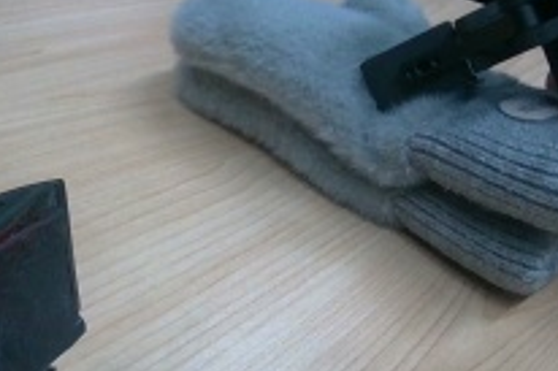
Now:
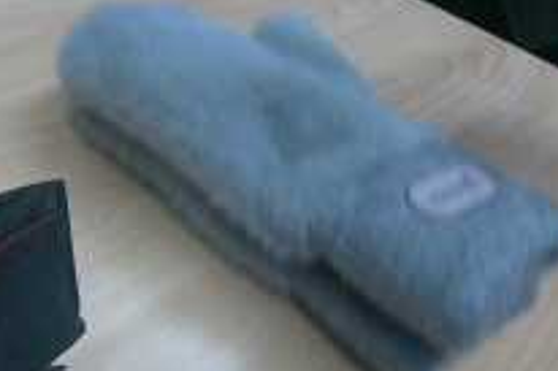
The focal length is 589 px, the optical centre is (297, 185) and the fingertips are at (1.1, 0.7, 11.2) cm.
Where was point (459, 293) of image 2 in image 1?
[557, 171]
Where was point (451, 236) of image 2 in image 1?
[543, 131]
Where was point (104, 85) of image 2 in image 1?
[221, 39]
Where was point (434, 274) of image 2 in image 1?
[532, 159]
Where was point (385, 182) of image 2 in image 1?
[476, 103]
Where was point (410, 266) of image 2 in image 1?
[512, 157]
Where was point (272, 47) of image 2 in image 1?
[367, 10]
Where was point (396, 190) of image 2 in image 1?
[487, 106]
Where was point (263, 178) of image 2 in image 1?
[366, 110]
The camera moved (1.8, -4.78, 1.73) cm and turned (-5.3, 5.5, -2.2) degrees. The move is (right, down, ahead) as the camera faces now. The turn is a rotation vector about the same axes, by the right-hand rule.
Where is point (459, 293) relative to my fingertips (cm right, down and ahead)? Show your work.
Same point in image 1: (557, 171)
Lens distortion: small
Without the rotation = (557, 171) rotated by (5.3, -5.5, 2.2) degrees = (495, 126)
Shift in y = 126 - 293 = -167 px
Pixels from centre = 126 - 185 = -59 px
Depth = (focal length × move down - pixels from centre × move ahead) / shift = (589 × (-4.78) - (-59) × 1.73) / (-167) = (-2815.42 - (-102.07)) / (-167) = -2713.35 / (-167) = 16.2 cm
Right of the camera = (x - centre x) × depth / focal length = (459 - 297) × 16.2 / 589 = 4.5 cm
Down from the camera = (y - centre y) × depth / focal length = (293 - 185) × 16.2 / 589 = 3.0 cm
From the fingertips = (right, down, depth) - fingertips = (4.5, 3.0, 16.2) - (1.1, 0.7, 11.2) = (3.4, 2.3, 5.0) cm
Would closing now pinch that exact spot? no
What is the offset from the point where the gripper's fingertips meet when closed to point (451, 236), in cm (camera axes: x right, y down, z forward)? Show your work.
Same point in image 1: (543, 131)
Lens distortion: small
Without the rotation = (543, 131) rotated by (5.3, -5.5, 2.2) degrees = (484, 87)
Shift in y = 87 - 236 = -149 px
Pixels from centre = 87 - 185 = -98 px
Depth = (focal length × move down - pixels from centre × move ahead) / shift = (589 × (-4.78) - (-98) × 1.73) / (-149) = (-2815.42 - (-169.54)) / (-149) = -2645.88 / (-149) = 17.8 cm
Right of the camera = (x - centre x) × depth / focal length = (451 - 297) × 17.8 / 589 = 4.7 cm
Down from the camera = (y - centre y) × depth / focal length = (236 - 185) × 17.8 / 589 = 1.5 cm
From the fingertips = (right, down, depth) - fingertips = (4.7, 1.5, 17.8) - (1.1, 0.7, 11.2) = (3.6, 0.8, 6.6) cm
Would closing now pinch that exact spot? no
